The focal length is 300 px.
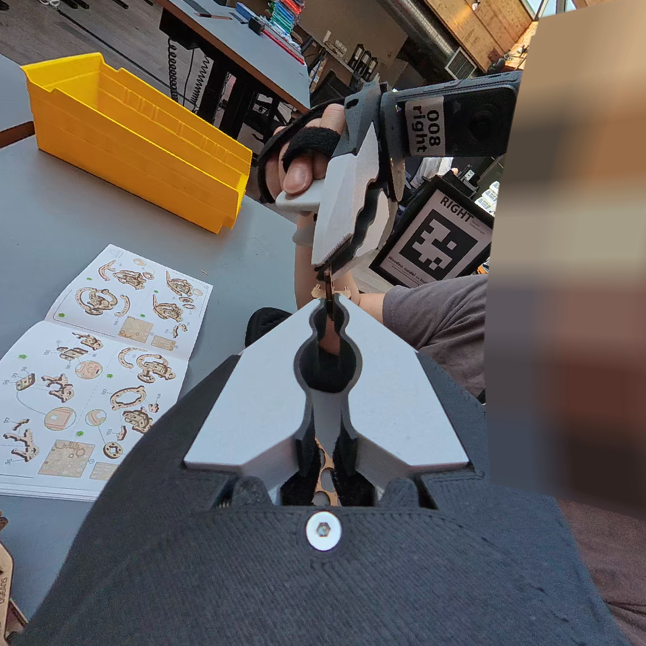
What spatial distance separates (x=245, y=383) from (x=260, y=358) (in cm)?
1.1

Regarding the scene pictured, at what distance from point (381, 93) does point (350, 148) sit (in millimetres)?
76

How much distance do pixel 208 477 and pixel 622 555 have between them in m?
0.337

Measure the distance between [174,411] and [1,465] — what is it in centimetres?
26.5

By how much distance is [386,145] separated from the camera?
195 millimetres

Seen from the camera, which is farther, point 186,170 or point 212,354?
point 186,170

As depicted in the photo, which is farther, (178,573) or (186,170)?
(186,170)

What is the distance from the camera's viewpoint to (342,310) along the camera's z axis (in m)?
0.120

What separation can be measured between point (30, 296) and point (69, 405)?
0.138 m

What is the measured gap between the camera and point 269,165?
0.226m

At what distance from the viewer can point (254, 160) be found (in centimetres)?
271.7

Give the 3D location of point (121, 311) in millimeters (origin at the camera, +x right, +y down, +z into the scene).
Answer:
(-231, -13, 349)

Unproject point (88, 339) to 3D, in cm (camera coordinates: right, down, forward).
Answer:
(-23.9, 1.7, 31.2)

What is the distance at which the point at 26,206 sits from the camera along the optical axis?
0.381m

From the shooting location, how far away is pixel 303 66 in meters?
2.757

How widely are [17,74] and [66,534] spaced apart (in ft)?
2.437

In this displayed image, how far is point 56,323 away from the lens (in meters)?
0.313

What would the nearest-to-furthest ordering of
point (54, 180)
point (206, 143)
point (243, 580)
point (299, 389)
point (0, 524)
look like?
point (243, 580) → point (299, 389) → point (0, 524) → point (54, 180) → point (206, 143)

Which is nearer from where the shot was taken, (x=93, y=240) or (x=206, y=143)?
(x=93, y=240)

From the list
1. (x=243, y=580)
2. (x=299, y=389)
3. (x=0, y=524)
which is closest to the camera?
(x=243, y=580)

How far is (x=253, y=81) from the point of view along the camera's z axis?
1.438 meters

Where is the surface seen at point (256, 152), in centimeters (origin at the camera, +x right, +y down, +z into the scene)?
(-67.3, -173.6, 306.7)

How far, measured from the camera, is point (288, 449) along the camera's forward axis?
0.069 m
